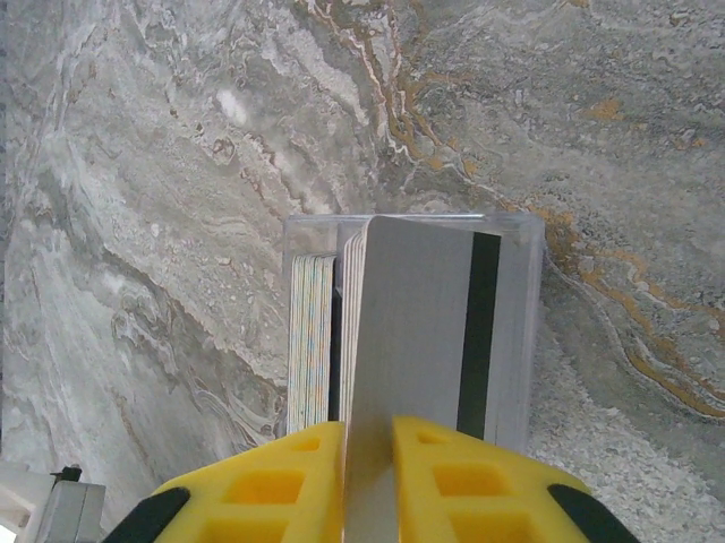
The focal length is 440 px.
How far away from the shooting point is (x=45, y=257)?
1.483 ft

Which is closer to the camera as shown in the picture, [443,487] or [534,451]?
[443,487]

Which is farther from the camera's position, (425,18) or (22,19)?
(22,19)

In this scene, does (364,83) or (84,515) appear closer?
(364,83)

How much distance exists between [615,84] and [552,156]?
0.028m

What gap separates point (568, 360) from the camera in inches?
5.91

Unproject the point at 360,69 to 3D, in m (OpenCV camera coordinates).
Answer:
(-0.001, -0.091, 0.198)

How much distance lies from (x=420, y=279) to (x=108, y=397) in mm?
376

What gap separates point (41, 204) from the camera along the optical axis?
45.4 centimetres

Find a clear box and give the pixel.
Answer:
(312, 238)

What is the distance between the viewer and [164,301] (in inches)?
12.23

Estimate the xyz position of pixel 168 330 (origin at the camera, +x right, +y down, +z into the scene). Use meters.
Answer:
(-0.137, 0.041, 0.309)

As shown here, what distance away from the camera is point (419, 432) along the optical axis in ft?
0.272

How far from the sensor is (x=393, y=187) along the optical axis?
0.190 meters

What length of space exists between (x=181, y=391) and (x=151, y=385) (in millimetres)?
43

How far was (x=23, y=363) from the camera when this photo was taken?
0.515m

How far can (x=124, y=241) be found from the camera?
34.5 cm

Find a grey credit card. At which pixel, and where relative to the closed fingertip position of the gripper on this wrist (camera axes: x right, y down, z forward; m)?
(414, 328), offset (0.010, -0.023, 0.005)

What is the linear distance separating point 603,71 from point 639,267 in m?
0.063
